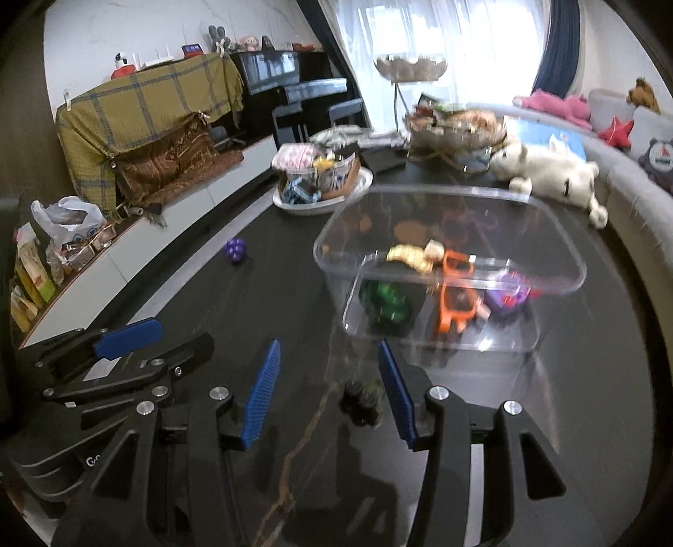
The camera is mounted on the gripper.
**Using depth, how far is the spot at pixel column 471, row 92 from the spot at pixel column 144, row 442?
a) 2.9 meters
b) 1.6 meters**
a

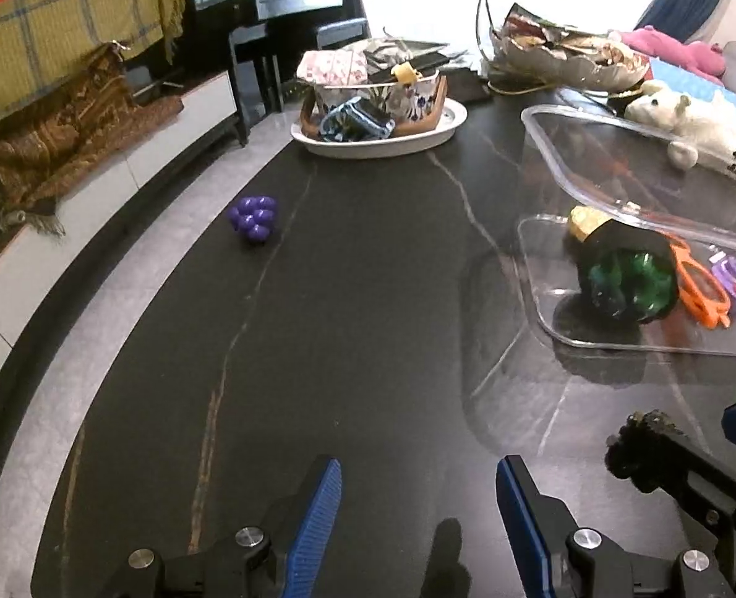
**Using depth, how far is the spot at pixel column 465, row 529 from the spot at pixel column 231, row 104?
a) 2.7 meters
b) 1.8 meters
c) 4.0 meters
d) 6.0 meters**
b

